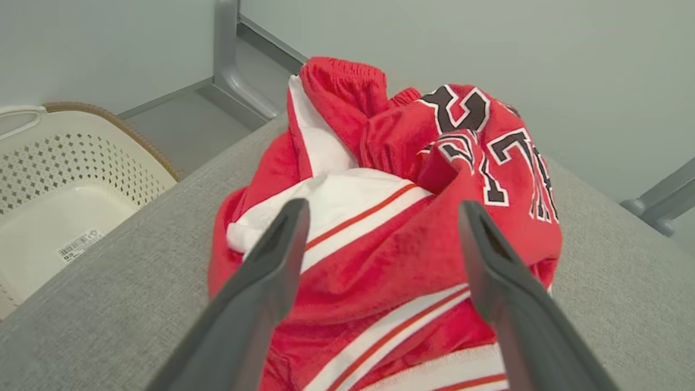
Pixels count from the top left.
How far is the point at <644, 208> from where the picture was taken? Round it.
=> About 25 inches.
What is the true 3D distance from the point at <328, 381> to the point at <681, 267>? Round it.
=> About 16 inches.
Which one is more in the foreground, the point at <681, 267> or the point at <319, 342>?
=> The point at <319, 342>.
